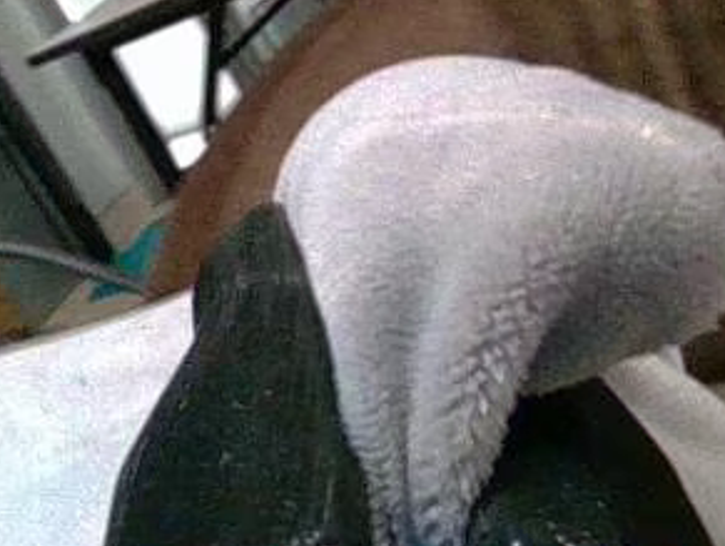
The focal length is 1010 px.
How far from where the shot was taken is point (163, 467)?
0.06 m

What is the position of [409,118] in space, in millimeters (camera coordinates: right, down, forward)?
(3, -11, 73)

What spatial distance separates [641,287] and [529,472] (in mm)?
14

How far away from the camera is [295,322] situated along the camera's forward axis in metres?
0.07

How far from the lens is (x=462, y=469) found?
0.06m

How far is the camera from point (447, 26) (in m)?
0.65

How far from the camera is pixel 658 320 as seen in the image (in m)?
0.07

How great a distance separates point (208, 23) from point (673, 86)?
2.049 feet

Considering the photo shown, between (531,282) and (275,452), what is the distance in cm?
1.9

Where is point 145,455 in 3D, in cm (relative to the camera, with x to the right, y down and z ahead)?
(-1.4, 1.1, 6.4)

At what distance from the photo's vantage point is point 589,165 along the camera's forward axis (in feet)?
0.22

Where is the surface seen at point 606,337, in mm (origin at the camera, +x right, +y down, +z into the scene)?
(16, 4, 68)

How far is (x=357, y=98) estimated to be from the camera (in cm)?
8.0

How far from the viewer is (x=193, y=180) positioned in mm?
659

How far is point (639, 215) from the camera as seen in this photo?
0.213ft
